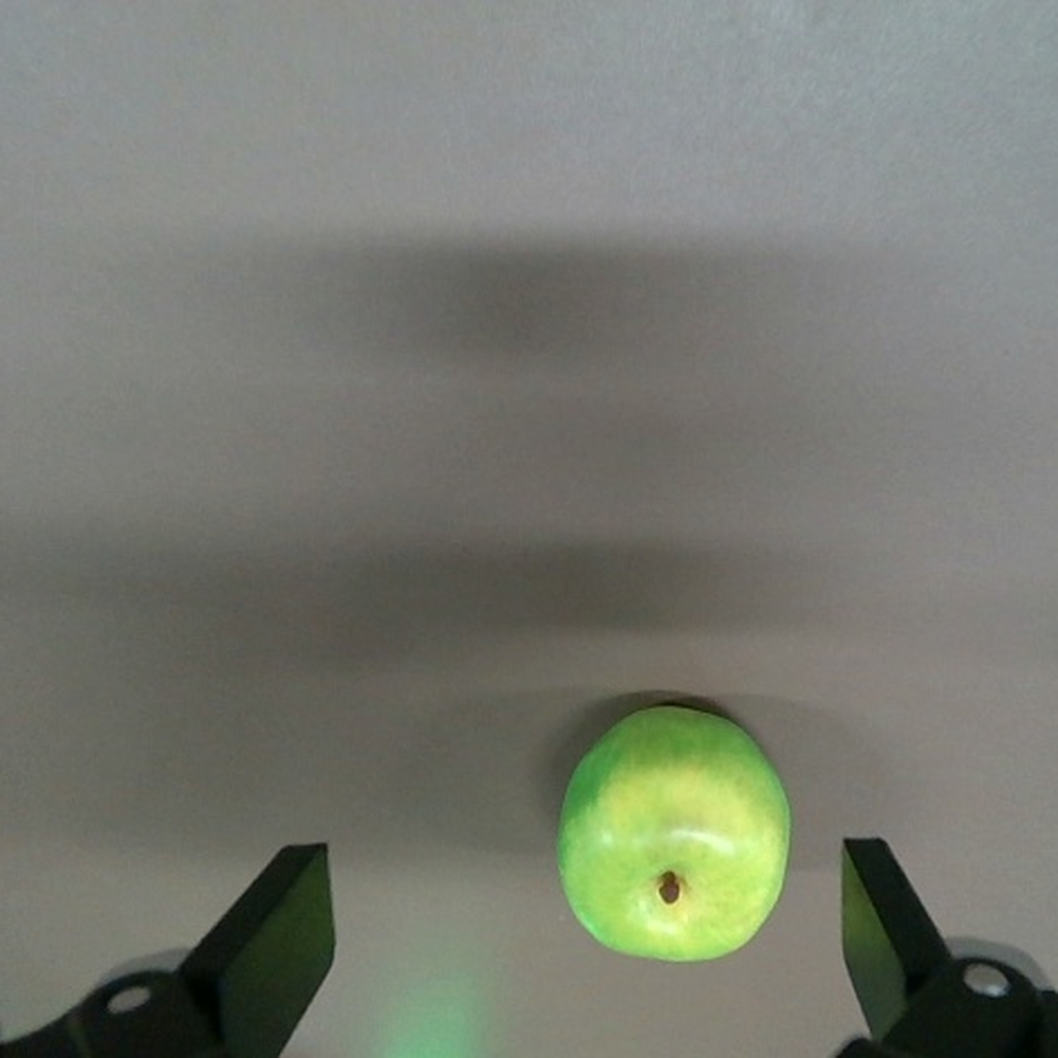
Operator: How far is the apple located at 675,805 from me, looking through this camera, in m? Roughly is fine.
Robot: about 0.27 metres
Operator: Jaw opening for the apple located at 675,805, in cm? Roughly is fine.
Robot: about 8 centimetres
